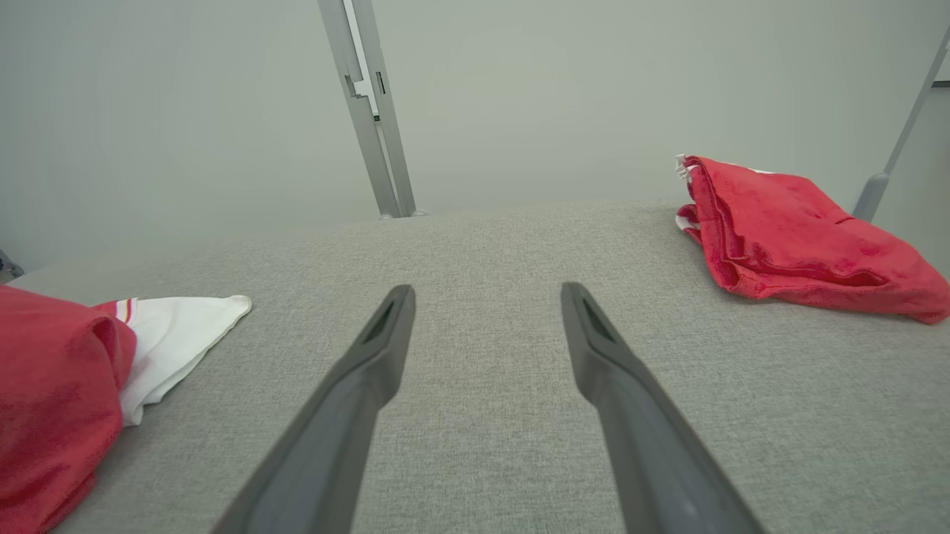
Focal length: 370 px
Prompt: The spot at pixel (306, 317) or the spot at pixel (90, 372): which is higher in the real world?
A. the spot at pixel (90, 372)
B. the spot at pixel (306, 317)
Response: A

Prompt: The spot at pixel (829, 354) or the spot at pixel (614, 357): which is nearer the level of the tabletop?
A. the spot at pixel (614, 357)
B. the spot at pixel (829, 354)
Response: B

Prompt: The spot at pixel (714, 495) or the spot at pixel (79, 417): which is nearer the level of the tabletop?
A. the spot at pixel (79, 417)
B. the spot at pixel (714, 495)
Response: A

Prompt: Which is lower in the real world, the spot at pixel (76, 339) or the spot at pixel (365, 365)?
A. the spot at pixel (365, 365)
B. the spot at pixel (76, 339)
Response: B

